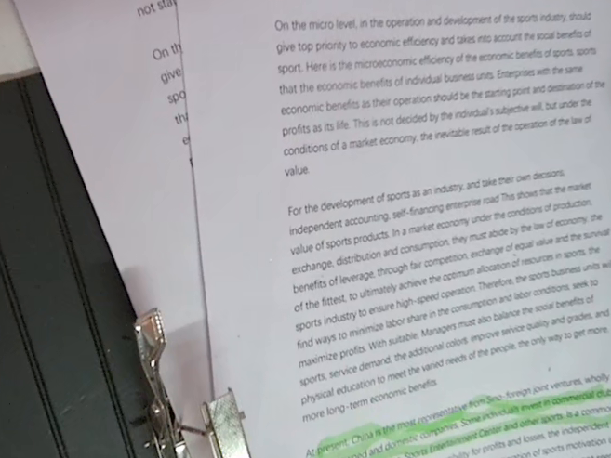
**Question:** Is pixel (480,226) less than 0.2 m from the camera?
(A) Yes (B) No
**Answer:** B

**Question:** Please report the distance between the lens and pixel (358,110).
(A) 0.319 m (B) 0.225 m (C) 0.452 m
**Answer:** B

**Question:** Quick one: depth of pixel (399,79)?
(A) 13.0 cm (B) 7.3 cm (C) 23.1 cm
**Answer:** C

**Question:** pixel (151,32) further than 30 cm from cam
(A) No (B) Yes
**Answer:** A

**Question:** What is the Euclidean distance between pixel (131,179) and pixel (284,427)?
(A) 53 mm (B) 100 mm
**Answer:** B

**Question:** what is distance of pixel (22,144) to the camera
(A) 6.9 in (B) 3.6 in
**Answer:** A

